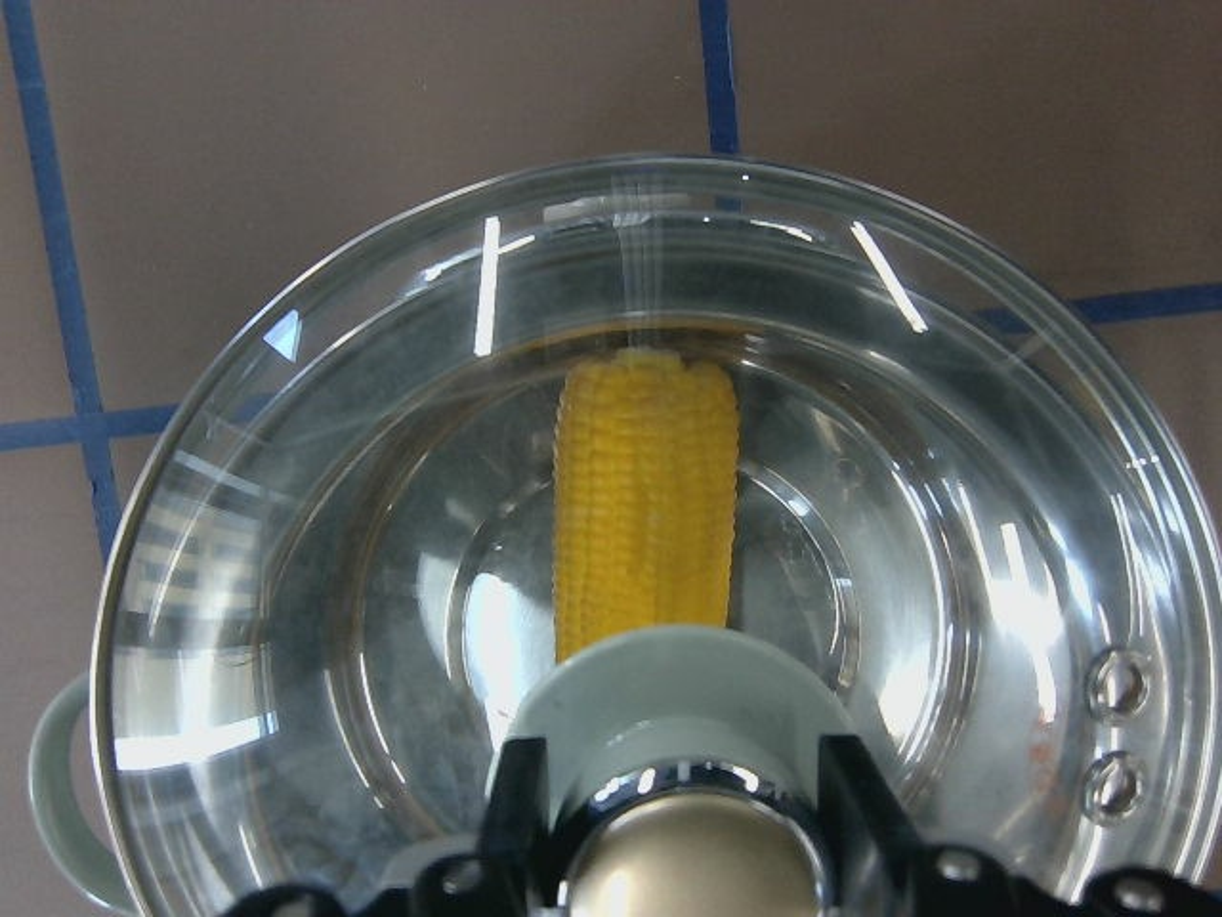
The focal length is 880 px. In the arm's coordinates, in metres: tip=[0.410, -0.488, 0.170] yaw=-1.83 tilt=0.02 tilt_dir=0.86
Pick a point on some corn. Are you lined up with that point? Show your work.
Corn: pixel (646, 425)
Spot straight below the gripper: (682, 784)
Offset right in the image ≈ -0.005 m
Offset up in the image ≈ 0.062 m
Image right, in the arm's axes = (cos(yaw), sin(yaw)) = (cos(-1.83), sin(-1.83)) = (-0.256, -0.967)
Image up, in the arm's axes = (-sin(yaw), cos(yaw)) = (0.967, -0.256)
Move = offset right * image right + offset up * image up = -0.005 * (-0.256, -0.967) + 0.062 * (0.967, -0.256) = (0.061, -0.011) m
New position = tip + move = (0.410, -0.488) + (0.061, -0.011) = (0.471, -0.499) m
Distance to move = sqrt(0.061^2 + (-0.011)^2) = 0.062 m
Lined up (within 0.02 m)? 0.062 >= 0.02, so no
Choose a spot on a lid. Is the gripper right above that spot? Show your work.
Lid: pixel (974, 543)
Spot straight below the gripper: (682, 784)
Offset right in the image ≈ 0.087 m
Offset up in the image ≈ 0.026 m
Image right, in the arm's axes = (cos(yaw), sin(yaw)) = (cos(-1.83), sin(-1.83)) = (-0.256, -0.967)
Image up, in the arm's axes = (-sin(yaw), cos(yaw)) = (0.967, -0.256)
Move = offset right * image right + offset up * image up = 0.087 * (-0.256, -0.967) + 0.026 * (0.967, -0.256) = (0.003, -0.091) m
New position = tip + move = (0.410, -0.488) + (0.003, -0.091) = (0.413, -0.579) m
Distance to move = sqrt(0.003^2 + (-0.091)^2) = 0.091 m
Lined up (within 0.02 m)? 0.091 >= 0.02, so no
